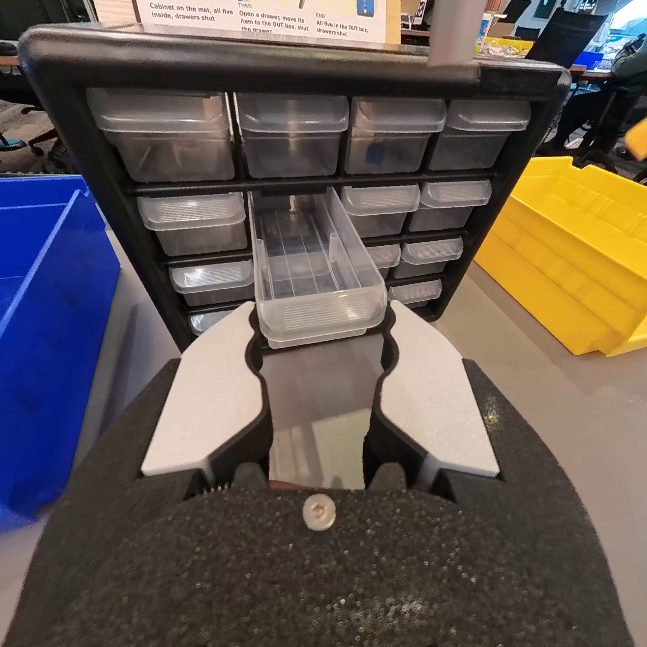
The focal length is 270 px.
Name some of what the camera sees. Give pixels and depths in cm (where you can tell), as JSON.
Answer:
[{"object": "table", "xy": [542, 402], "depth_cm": 25.3}, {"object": "pulled-out clear drawer", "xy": [315, 280]}, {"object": "printed instruction sheet", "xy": [259, 17], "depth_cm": 30.1}, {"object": "black cabinet", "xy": [245, 66], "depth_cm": 11.4}]

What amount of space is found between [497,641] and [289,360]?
23.7 cm

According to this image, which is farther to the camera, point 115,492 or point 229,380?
point 229,380

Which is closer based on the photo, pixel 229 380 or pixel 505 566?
pixel 505 566

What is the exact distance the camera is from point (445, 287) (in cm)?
26.9

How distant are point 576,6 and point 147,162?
7429 mm

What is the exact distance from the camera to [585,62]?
232.2 centimetres

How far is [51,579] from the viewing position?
0.146ft

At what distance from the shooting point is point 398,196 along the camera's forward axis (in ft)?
0.607

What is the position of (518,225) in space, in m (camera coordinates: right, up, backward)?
(0.228, 0.114, -0.317)

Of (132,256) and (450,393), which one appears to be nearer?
(450,393)

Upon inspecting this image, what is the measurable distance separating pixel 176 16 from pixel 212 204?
29.4 centimetres

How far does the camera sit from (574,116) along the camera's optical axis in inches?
106.96

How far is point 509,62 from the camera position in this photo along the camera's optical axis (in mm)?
145

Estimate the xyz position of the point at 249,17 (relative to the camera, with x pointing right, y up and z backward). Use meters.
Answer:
(-0.081, 0.337, -0.299)

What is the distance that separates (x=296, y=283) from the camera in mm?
151

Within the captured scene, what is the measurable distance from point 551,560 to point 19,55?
8.14 inches

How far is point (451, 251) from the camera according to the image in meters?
0.233
